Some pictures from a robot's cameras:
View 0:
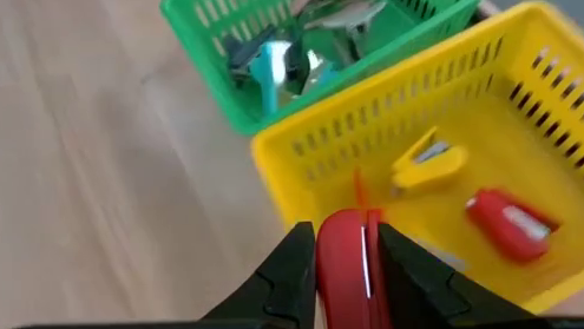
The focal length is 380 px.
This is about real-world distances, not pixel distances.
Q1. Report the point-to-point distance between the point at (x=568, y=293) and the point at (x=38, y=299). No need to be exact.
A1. About 0.26 m

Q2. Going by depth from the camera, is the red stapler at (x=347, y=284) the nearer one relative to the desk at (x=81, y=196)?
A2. Yes

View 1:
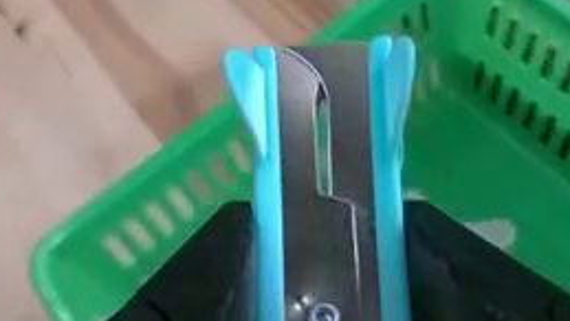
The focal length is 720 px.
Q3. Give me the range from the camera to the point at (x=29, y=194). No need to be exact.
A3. About 0.26 m

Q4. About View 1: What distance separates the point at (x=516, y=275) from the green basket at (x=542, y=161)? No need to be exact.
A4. About 0.15 m

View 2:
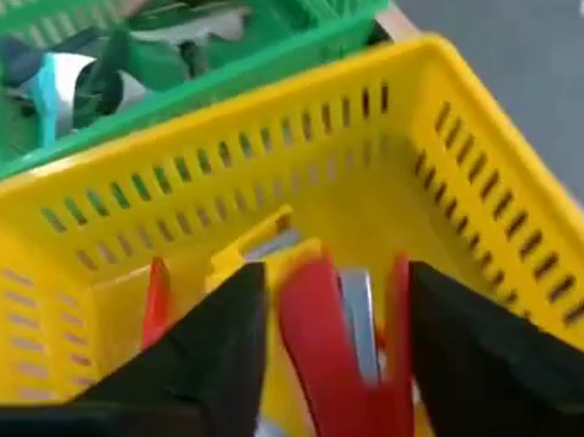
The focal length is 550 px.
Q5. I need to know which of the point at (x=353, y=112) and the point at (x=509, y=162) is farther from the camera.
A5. The point at (x=353, y=112)

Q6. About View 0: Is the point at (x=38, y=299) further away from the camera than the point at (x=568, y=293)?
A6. Yes

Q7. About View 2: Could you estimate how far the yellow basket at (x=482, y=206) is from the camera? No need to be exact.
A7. About 0.17 m

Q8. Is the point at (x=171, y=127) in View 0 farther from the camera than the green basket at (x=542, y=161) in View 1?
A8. Yes

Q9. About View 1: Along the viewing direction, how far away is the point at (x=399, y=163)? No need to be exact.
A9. About 0.11 m

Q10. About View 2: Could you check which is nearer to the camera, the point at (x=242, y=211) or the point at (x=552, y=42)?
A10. The point at (x=242, y=211)

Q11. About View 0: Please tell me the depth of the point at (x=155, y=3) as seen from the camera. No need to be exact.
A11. About 0.32 m

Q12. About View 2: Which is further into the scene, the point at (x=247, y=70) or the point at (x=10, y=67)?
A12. The point at (x=10, y=67)

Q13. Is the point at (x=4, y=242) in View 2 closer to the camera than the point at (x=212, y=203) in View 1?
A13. Yes

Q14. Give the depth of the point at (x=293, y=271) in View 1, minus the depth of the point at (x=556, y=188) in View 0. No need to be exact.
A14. -0.09 m

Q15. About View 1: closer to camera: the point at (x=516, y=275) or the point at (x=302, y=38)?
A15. The point at (x=516, y=275)

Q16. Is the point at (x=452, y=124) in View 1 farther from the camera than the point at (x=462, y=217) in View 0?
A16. Yes

